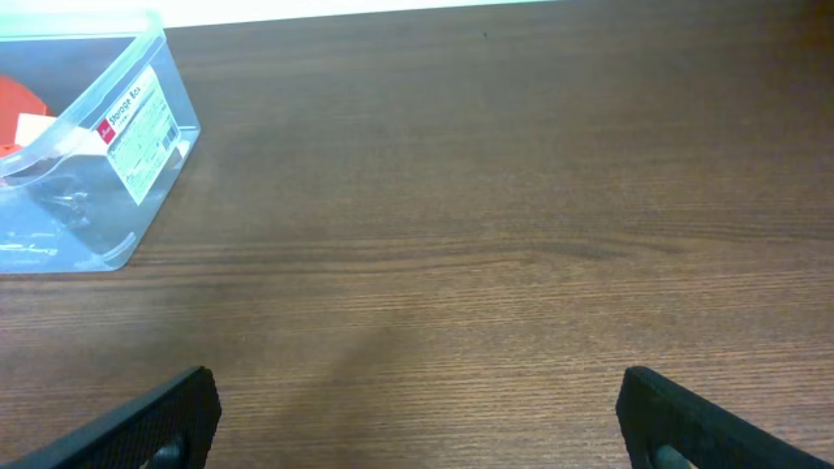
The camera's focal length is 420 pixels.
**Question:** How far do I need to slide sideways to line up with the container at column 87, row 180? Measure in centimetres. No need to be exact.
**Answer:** 19 cm left.

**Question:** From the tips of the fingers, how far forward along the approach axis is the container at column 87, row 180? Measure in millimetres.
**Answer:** 157 mm.

